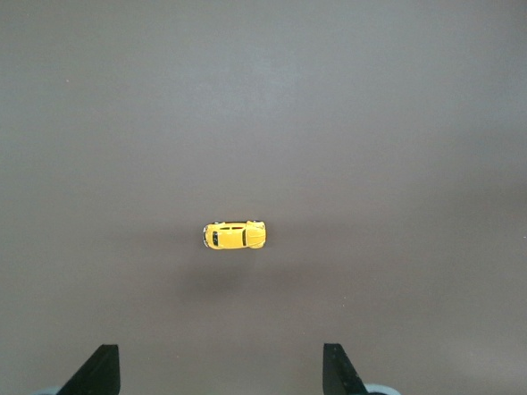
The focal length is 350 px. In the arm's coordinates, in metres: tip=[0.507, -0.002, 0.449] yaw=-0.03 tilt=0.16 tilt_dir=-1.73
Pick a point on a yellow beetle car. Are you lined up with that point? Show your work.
Yellow beetle car: at (220, 234)
Spot straight below the gripper: (243, 190)
Gap right in the image ≈ -0.040 m
Gap up in the image ≈ -0.069 m
Image right, in the arm's axes = (cos(yaw), sin(yaw)) = (cos(-0.03), sin(-0.03)) = (1.000, -0.030)
Image up, in the arm's axes = (-sin(yaw), cos(yaw)) = (0.030, 1.000)
Move = gap right × image right + gap up × image up = -0.040 × (1.000, -0.030) + (-0.069) × (0.030, 1.000) = (-0.042, -0.068) m
Goal = tip + move = (0.507, -0.002) + (-0.042, -0.068) = (0.465, -0.070) m
Length of the move = √((-0.042)² + (-0.068)²) = 0.080 m
Lined up (within 0.02 m)? 0.080 ≥ 0.02, so no
